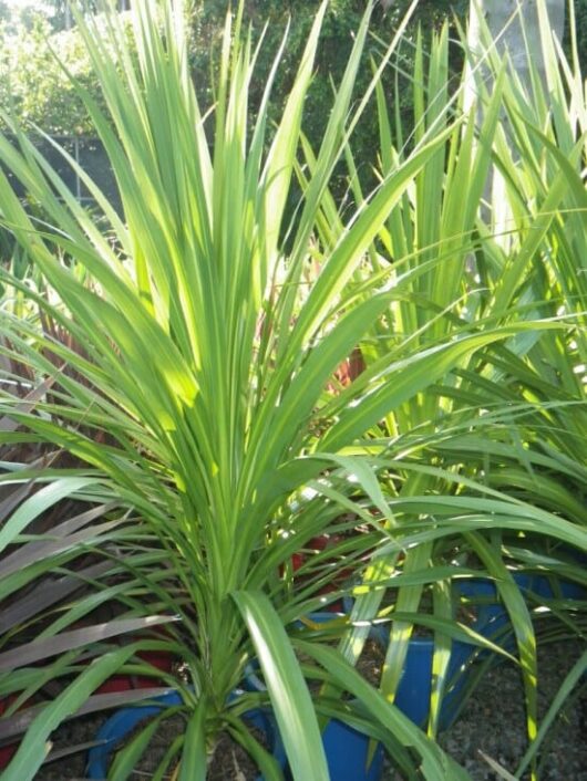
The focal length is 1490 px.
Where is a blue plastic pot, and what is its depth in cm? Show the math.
Pixel: (146, 711)
Edges: (95, 738), (275, 727)
Size in the image = √((275 − 95)² + (738 − 727)²) = 180 px
Actual size ≈ 26.0 cm
Depth = focal length × actual size ÷ size in the image = 1490 × 26.0 ÷ 180 = 215.2 cm
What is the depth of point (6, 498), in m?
2.06
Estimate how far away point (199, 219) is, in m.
1.89
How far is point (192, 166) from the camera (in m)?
1.89
